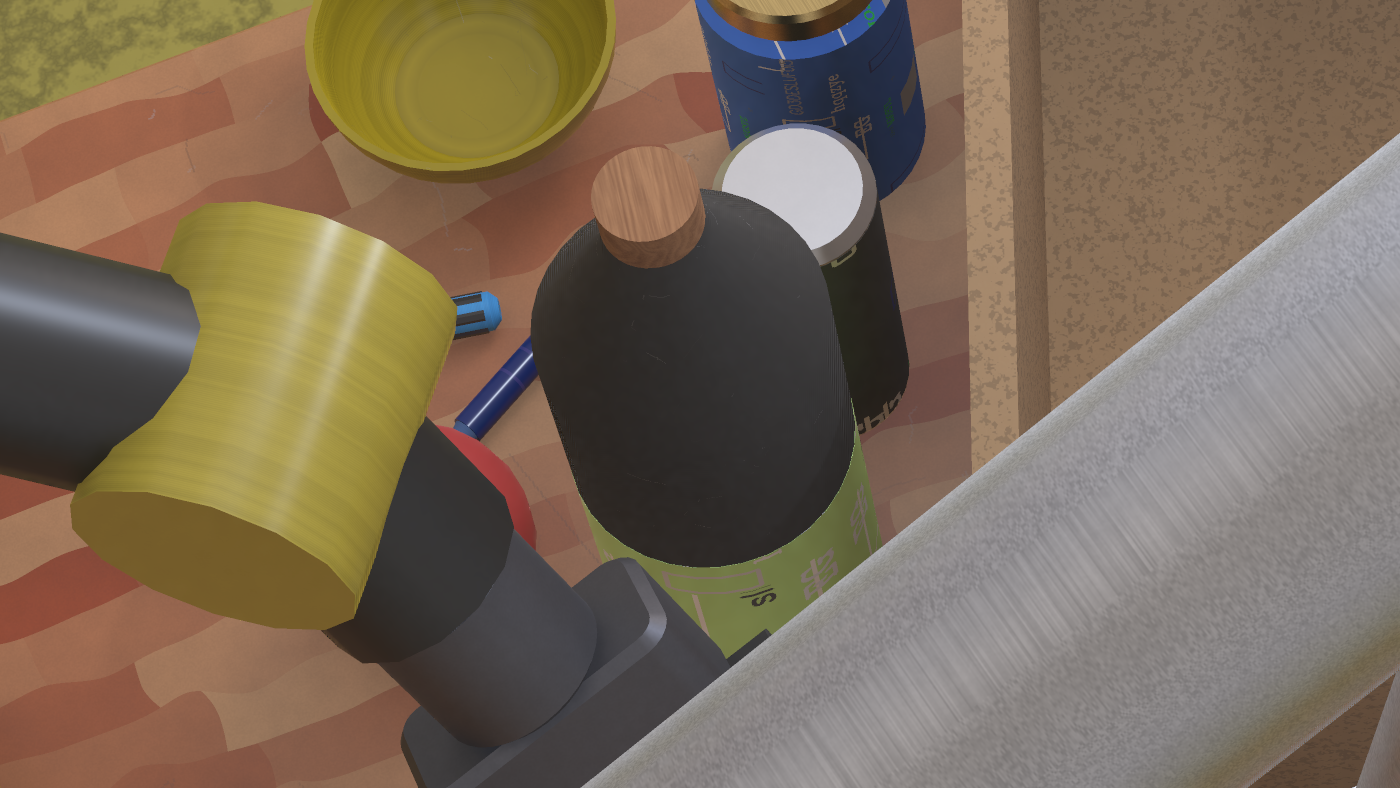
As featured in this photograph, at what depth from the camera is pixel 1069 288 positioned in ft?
5.47

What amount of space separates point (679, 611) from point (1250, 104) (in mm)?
420

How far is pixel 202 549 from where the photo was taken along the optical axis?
1250mm

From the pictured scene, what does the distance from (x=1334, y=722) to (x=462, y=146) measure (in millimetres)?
411

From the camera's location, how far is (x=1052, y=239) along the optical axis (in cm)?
167.7

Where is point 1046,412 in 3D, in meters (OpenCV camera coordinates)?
(0.114, 0.006, 1.610)

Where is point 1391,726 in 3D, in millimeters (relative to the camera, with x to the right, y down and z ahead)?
(167, 80, 1183)

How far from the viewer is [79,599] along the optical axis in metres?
1.67

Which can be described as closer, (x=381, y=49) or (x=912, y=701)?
(x=912, y=701)

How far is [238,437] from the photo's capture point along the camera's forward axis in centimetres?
122.8

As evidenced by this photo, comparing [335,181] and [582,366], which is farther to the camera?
[335,181]

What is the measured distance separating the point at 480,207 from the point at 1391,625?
2.698ft

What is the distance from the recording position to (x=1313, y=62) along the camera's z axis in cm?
169.5

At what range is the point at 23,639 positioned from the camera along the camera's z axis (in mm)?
1661

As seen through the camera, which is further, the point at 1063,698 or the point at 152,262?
the point at 152,262

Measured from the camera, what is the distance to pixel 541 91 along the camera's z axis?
1726mm

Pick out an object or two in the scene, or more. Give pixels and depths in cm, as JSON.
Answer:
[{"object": "bottle", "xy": [704, 398], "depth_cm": 139.0}]

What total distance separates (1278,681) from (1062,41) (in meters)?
0.81
